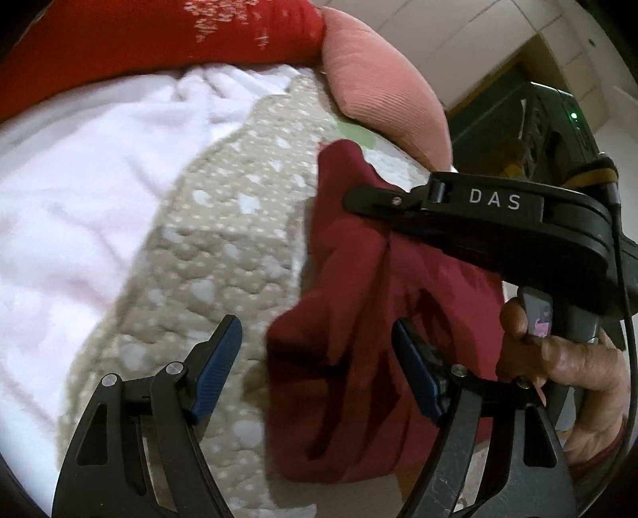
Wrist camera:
distance from camera to the spot at 224,367: 87 mm
maroon garment (x, y): 359,311
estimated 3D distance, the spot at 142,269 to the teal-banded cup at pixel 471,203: No teal-banded cup visible
the pink ribbed cushion distance from viewpoint: 307 mm
